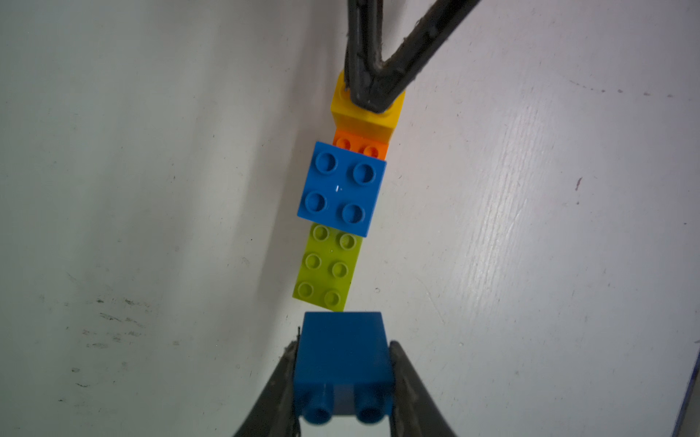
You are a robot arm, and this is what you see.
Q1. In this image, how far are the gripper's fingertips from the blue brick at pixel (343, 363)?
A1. 0.7 in

